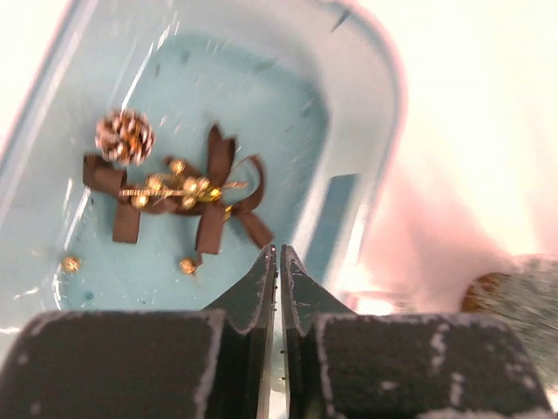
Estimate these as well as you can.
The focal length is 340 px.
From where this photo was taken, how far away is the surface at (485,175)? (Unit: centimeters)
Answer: Somewhere near 39.9 centimeters.
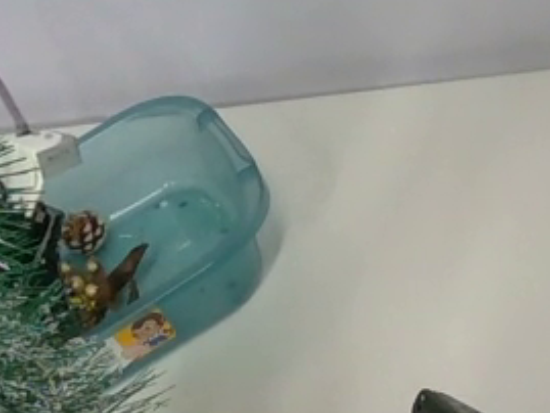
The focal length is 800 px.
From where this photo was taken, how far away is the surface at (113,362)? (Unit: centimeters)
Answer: Somewhere near 59.8 centimeters.
